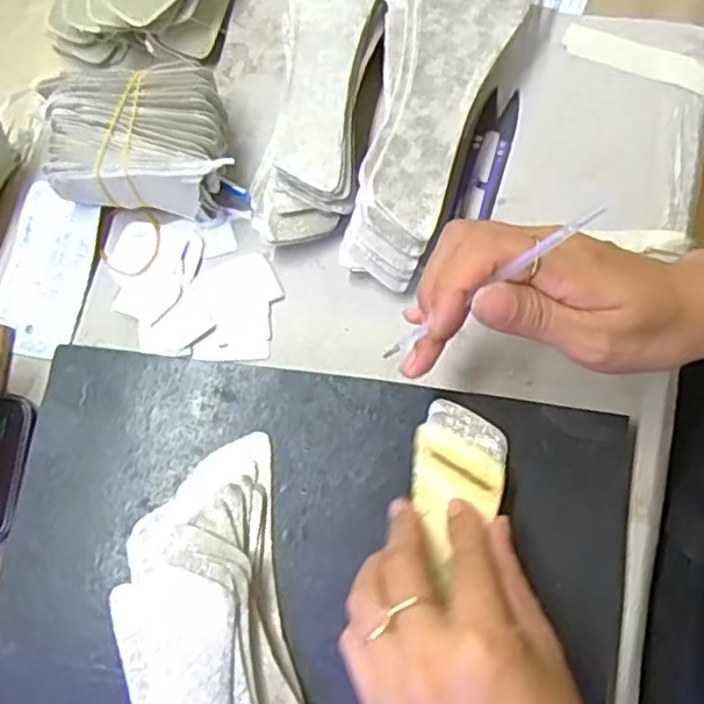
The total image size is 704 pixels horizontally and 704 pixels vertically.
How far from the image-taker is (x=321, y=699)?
0.348 meters

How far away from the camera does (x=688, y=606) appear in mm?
383

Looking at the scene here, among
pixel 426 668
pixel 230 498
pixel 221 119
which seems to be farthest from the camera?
pixel 221 119

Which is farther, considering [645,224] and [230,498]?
[645,224]

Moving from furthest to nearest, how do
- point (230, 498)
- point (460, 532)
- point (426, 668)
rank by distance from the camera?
point (230, 498)
point (460, 532)
point (426, 668)

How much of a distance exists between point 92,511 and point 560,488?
9.41 inches

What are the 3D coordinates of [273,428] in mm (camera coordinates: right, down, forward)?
(-41, 40, 380)

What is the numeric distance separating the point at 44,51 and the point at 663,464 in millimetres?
447

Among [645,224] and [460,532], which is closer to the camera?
[460,532]

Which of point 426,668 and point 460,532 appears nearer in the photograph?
point 426,668

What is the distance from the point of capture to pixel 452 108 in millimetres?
395

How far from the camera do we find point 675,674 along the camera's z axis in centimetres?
38.6

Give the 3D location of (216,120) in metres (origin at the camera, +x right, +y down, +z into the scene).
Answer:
(-0.074, -0.126, 0.398)

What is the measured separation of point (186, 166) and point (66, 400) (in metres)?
0.139

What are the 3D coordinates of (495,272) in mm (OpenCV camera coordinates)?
(56, -31, 286)

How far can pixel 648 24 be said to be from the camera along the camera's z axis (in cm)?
43.2

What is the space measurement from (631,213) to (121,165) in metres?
0.280

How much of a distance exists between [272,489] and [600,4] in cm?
34.5

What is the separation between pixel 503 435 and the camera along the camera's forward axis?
0.367 metres

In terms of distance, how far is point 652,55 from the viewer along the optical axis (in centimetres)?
42.7

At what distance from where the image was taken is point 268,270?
1.379 ft

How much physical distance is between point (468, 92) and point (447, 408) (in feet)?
0.565

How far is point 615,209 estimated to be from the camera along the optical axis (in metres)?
0.410
